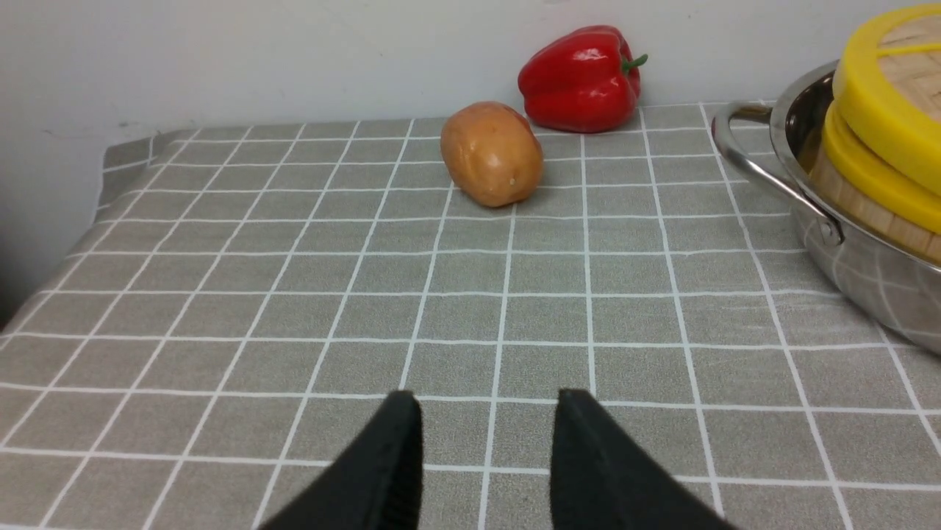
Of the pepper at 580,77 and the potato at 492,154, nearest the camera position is the potato.
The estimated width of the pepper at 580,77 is 8.8 cm.
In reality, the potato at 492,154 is 6.0 cm wide.
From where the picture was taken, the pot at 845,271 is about 32.4 cm away.
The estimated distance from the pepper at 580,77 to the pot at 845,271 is 23.5 cm.
